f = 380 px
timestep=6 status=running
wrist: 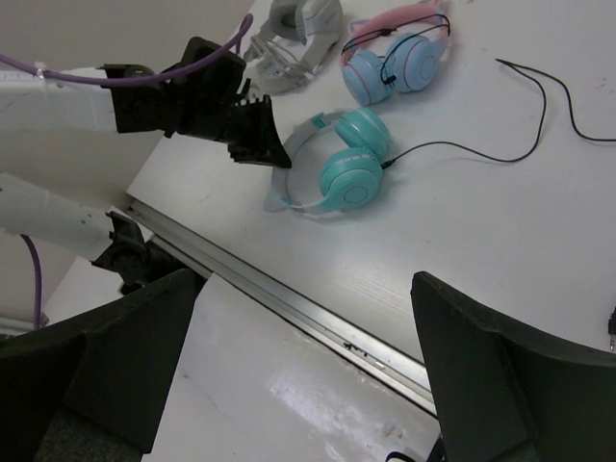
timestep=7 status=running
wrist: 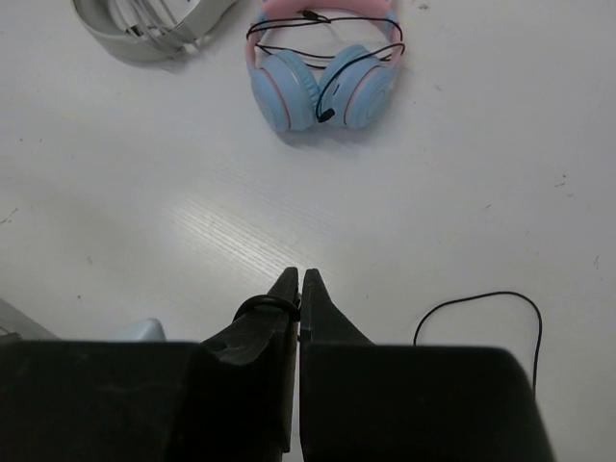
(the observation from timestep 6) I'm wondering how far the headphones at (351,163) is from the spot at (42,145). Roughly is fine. About 61 centimeters
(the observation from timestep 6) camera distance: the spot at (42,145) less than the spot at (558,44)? No
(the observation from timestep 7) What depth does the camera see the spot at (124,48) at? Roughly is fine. About 45 centimeters
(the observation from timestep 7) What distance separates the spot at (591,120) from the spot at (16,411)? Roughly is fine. About 53 centimeters
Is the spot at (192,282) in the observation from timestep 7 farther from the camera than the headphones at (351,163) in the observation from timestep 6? No
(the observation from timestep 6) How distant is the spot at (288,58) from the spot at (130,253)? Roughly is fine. About 50 centimeters
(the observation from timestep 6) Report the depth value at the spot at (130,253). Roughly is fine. About 56 centimeters
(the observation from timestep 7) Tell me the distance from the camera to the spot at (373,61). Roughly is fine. About 37 centimeters
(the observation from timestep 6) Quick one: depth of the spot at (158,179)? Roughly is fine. About 83 centimeters
